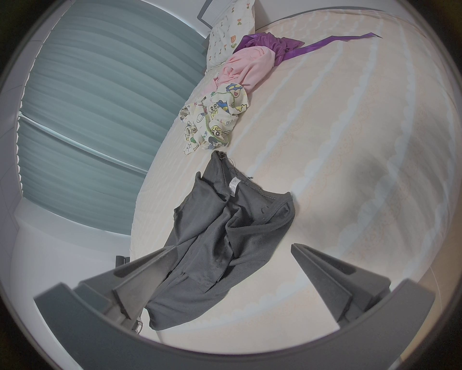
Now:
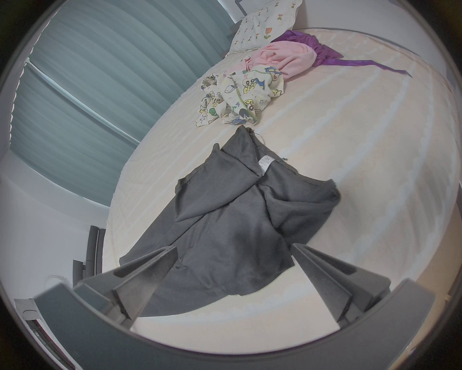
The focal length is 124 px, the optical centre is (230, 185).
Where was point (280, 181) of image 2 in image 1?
[247, 201]
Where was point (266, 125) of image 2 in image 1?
[235, 145]
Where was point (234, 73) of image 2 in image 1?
[205, 97]
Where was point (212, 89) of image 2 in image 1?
[189, 120]
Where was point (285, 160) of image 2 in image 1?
[250, 178]
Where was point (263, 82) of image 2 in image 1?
[226, 103]
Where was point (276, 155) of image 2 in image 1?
[243, 175]
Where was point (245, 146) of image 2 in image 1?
[217, 171]
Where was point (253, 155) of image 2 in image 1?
[223, 180]
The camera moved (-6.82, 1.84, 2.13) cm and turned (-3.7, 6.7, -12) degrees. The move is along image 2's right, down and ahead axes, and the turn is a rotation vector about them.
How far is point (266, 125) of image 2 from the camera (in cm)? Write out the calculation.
In image 1: (235, 145)
Lens distortion: too large to triangulate
Depth ≈ 22.0 cm
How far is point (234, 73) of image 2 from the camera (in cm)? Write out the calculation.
In image 1: (205, 97)
Lens distortion: too large to triangulate
Depth ≈ 29.3 cm
